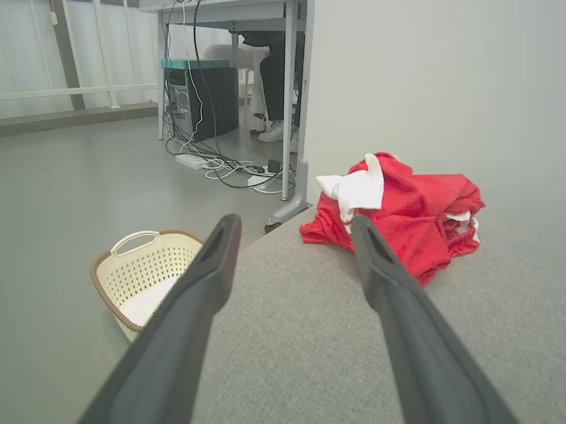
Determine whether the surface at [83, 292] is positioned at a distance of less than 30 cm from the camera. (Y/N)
N

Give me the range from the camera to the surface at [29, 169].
169.7 cm

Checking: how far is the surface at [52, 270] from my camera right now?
93.2 cm

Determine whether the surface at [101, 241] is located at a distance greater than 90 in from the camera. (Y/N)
N

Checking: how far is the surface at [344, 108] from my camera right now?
87.2 cm

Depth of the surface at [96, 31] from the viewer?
236.1 cm

